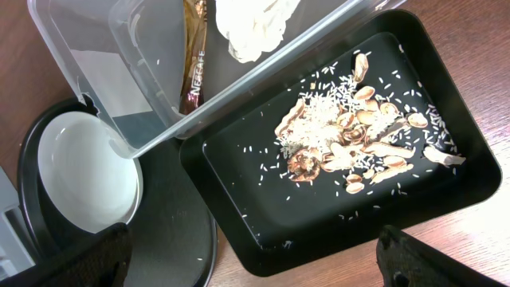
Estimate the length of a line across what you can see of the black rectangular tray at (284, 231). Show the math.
True span ~ 28.0 cm
Opposite edges: (217, 219), (455, 89)
Span in pixels = sqrt((455 - 217)**2 + (219 - 89)**2) = 271 px
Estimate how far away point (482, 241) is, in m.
0.266
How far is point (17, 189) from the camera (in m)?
0.464
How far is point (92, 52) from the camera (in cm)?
27.8
